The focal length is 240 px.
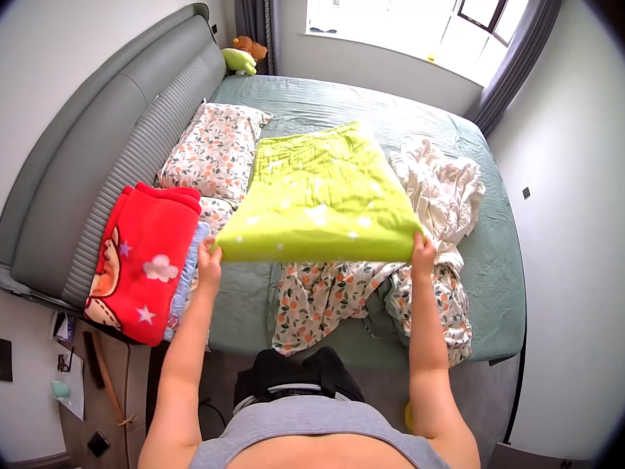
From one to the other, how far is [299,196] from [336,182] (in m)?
0.117

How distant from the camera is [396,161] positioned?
1202 mm

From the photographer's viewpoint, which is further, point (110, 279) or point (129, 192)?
point (129, 192)

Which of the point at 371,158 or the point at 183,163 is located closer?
the point at 371,158

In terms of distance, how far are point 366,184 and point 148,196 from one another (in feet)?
2.525

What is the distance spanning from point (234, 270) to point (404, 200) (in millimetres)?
716

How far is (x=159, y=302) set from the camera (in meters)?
0.643

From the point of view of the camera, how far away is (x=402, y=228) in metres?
0.548

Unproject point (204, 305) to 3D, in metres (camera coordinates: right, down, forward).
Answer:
(-0.217, 0.144, 0.438)

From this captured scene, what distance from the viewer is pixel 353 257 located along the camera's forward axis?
550mm

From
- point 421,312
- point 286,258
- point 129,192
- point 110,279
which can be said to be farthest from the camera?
point 129,192

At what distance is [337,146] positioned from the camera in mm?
801

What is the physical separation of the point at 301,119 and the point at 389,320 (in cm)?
119.7

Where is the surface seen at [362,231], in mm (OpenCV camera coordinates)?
(114, -7, 545)

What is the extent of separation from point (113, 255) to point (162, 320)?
29.9 centimetres

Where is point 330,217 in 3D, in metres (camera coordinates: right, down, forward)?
(0.042, -0.041, 0.578)

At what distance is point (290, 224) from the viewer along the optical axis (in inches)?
22.13

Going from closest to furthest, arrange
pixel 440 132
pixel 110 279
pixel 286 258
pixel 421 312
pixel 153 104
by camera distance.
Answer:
pixel 421 312 < pixel 286 258 < pixel 110 279 < pixel 153 104 < pixel 440 132

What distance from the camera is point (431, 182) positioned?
1.106m

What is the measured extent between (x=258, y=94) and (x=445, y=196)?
1313 millimetres

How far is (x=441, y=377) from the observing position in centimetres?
33.2

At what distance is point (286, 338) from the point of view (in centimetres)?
86.6

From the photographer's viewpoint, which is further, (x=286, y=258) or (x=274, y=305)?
(x=274, y=305)
